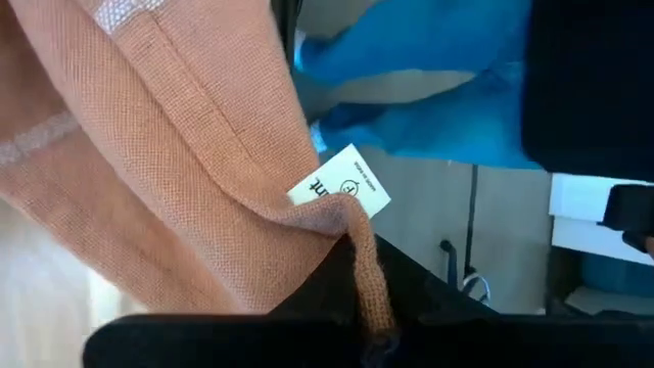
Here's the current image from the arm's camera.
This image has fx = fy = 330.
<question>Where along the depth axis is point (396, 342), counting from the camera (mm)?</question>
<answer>around 65 mm</answer>
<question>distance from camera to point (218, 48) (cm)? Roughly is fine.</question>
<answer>around 14 cm</answer>
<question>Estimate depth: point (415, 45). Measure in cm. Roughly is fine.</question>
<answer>around 74 cm</answer>
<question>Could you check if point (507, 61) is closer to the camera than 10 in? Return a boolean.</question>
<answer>false</answer>
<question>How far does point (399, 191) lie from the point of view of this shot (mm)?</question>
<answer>around 1555 mm</answer>
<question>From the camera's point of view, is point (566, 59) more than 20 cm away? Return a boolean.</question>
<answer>true</answer>
